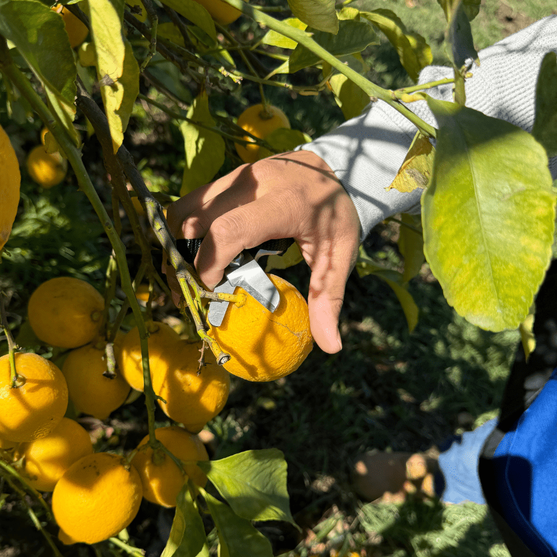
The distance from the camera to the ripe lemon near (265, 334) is 0.41m.
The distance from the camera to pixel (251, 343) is 0.41m.
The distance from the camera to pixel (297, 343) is 0.43m.
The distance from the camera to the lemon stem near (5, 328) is 0.42m.
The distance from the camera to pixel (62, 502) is 0.44m.
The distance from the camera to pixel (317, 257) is 0.49m.
